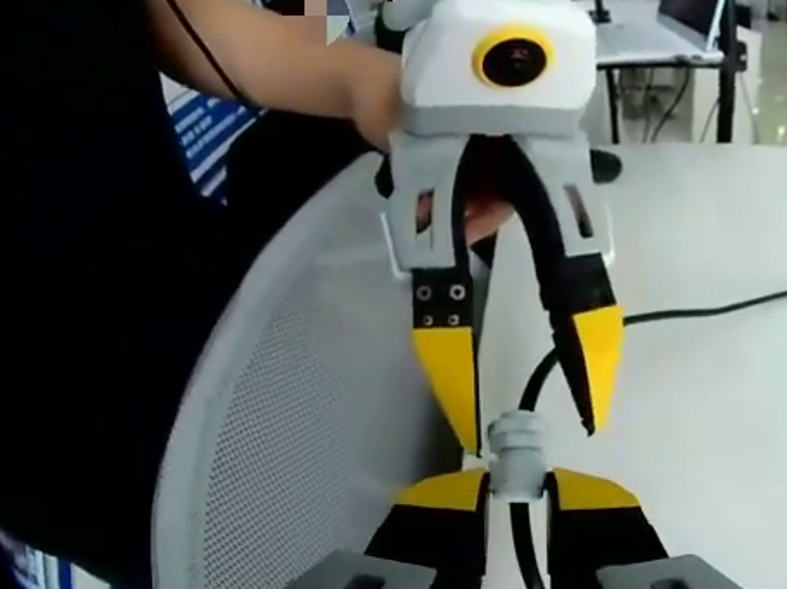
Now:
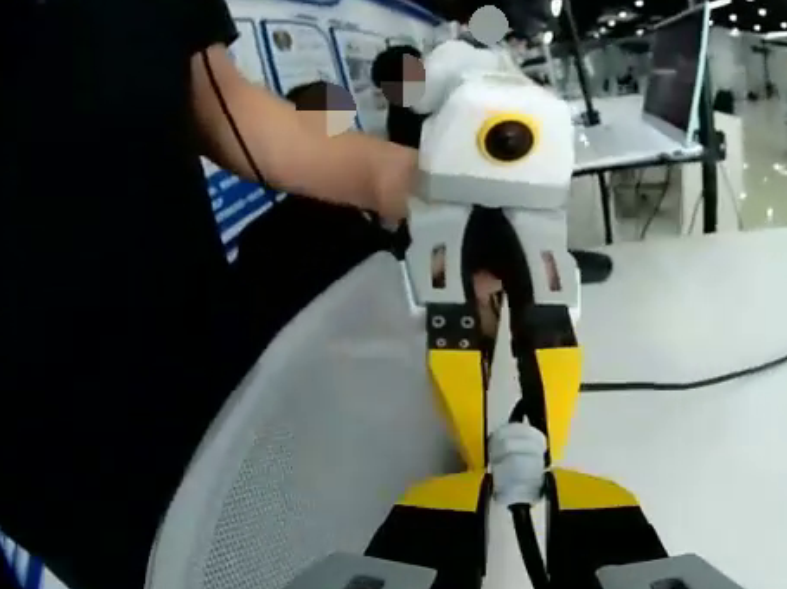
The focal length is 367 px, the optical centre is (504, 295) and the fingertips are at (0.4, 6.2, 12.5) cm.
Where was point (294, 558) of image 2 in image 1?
[295, 497]
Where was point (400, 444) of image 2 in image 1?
[394, 357]
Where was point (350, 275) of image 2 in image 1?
[338, 181]
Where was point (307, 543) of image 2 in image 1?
[305, 477]
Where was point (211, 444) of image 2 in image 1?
[198, 386]
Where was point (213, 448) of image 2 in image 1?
[200, 390]
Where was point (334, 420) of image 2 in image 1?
[325, 339]
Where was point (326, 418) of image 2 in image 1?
[316, 338]
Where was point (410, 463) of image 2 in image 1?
[406, 378]
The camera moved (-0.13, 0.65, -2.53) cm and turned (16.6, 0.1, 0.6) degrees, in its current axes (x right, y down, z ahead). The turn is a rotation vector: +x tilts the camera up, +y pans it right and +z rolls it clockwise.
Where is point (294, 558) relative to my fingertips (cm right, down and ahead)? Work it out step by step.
Match in image 1: (295, 497)
Lens distortion: too large to triangulate
Depth ≈ 17.4 cm
Right of the camera ≈ -14.6 cm
Down from the camera ≈ 18.4 cm
From the fingertips = (right, down, depth) - fingertips = (-14.6, 18.4, 17.4) - (0.4, 6.2, 12.5) = (-15.0, 12.2, 4.9) cm
Between the fingers? no
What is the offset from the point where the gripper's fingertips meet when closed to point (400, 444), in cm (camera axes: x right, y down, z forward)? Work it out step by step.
Match in image 1: (394, 357)
Lens distortion: too large to triangulate
Depth ≈ 29.5 cm
Right of the camera ≈ -9.2 cm
Down from the camera ≈ 13.2 cm
From the fingertips = (right, down, depth) - fingertips = (-9.2, 13.2, 29.5) - (0.4, 6.2, 12.5) = (-9.6, 7.0, 17.0) cm
Between the fingers? no
